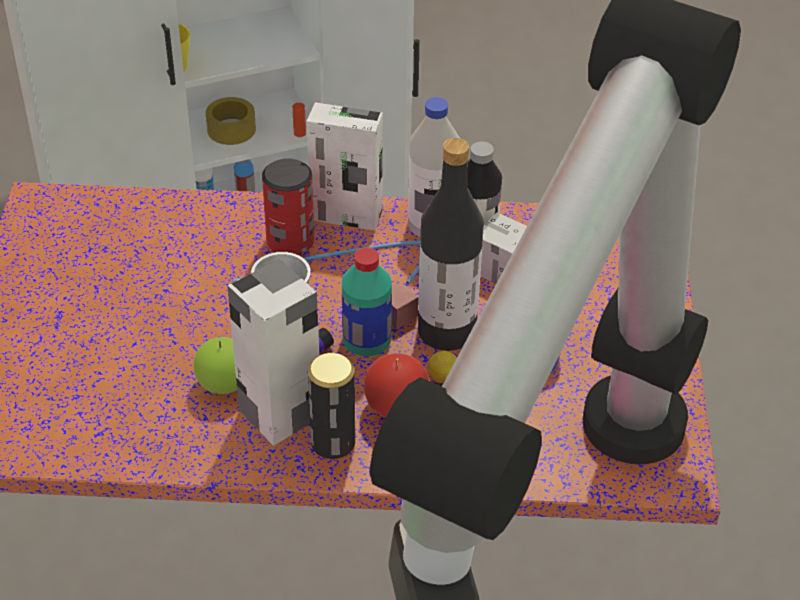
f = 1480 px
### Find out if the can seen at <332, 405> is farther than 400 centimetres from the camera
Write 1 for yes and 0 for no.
0

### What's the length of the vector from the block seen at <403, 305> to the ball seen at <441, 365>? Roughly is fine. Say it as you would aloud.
Eleven centimetres.

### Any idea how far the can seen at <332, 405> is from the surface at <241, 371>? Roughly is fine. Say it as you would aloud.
Thirteen centimetres.

